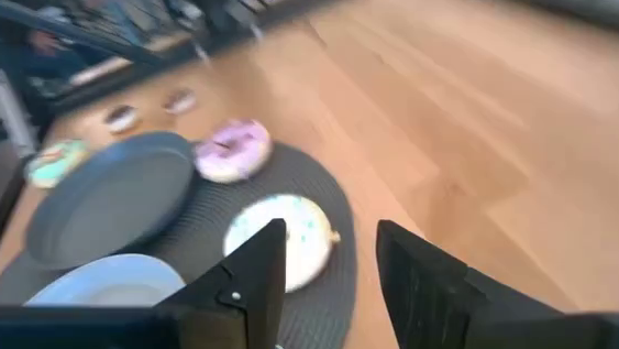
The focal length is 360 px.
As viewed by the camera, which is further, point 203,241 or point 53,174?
point 53,174

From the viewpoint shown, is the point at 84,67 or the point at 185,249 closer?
the point at 185,249

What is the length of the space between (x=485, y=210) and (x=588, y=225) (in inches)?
2.45

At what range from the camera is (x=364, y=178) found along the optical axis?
0.324 metres

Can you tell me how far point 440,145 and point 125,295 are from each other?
11.97 inches

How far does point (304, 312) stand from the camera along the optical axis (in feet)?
0.809

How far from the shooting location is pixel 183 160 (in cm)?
41.2

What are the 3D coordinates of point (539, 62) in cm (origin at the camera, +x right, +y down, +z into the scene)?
(23.9, -11.6, 37.6)

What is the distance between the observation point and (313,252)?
25.2 cm

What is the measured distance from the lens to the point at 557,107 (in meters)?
0.323

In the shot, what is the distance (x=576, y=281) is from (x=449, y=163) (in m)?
0.127

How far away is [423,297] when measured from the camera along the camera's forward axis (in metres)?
0.075

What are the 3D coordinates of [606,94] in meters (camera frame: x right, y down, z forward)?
(0.261, -0.071, 0.319)

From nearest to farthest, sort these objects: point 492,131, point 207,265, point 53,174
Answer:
1. point 207,265
2. point 492,131
3. point 53,174

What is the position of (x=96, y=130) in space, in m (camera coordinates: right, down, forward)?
(-0.337, -0.069, 0.554)

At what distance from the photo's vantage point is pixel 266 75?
0.524 meters

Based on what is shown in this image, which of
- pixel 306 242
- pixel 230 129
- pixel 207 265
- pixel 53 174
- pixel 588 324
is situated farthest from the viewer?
pixel 53 174

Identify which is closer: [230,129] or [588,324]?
[588,324]

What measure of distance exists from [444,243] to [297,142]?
19.2 centimetres

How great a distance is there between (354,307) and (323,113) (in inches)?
9.35

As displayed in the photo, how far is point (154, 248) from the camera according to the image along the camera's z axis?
0.329 meters

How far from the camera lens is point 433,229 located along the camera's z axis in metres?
0.268

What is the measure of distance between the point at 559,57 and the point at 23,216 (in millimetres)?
643
